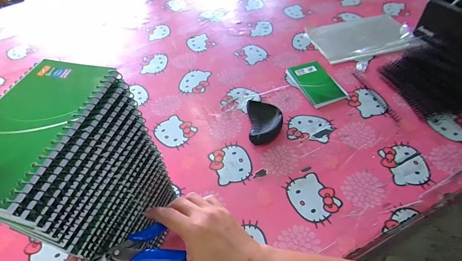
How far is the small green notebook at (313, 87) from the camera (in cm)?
59.2
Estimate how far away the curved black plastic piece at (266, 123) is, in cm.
51.6
